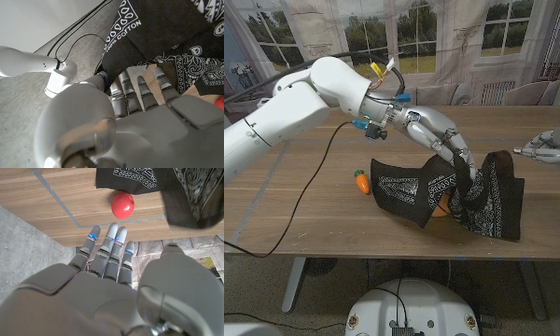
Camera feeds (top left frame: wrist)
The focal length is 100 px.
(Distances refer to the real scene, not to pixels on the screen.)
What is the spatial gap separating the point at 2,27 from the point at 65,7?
430mm

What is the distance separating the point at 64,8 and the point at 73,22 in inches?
4.49

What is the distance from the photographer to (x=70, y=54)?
100.1 cm

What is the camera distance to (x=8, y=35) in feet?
2.654

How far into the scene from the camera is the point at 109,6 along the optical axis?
1069 mm

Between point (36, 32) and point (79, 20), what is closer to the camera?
point (36, 32)

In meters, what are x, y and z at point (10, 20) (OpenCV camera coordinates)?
(-0.668, -0.387, 0.770)

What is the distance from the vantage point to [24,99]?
0.876 metres

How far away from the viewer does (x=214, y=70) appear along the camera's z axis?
31.4 cm

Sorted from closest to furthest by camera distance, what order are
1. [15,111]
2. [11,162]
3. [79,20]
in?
1. [11,162]
2. [15,111]
3. [79,20]

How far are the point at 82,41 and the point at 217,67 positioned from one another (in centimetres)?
100.0

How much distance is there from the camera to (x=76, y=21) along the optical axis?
994 mm

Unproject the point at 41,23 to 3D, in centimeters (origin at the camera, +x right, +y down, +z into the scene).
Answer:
(-53.5, -42.7, 86.9)

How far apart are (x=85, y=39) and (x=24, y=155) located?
3.119 feet

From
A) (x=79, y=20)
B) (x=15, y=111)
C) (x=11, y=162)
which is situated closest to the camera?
(x=11, y=162)

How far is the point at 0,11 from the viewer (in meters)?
0.723

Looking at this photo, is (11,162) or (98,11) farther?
(98,11)

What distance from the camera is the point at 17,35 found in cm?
83.6

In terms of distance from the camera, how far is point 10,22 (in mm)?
777

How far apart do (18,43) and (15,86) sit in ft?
1.016

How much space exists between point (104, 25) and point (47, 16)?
448 millimetres

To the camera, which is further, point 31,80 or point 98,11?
point 98,11

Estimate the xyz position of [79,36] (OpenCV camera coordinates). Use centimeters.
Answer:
(-29.5, -40.6, 100.8)
